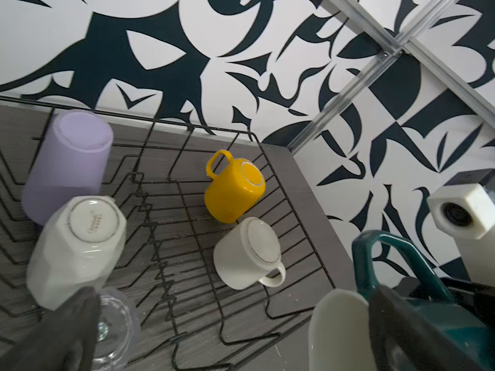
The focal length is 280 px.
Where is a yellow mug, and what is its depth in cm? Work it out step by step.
Location: (236, 189)
Edge pixels: (206, 207), (251, 162)
Apparent span = √((251 − 206)² + (207 − 162)²) = 64 px
Actual span ≈ 11.7 cm
Depth = focal length × actual span ÷ apparent span = 280 × 11.7 ÷ 64 = 51.2 cm
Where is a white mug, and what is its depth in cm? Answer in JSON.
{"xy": [247, 253], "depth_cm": 41.6}
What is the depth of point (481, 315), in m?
0.186
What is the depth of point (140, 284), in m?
0.389
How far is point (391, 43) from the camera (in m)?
0.722
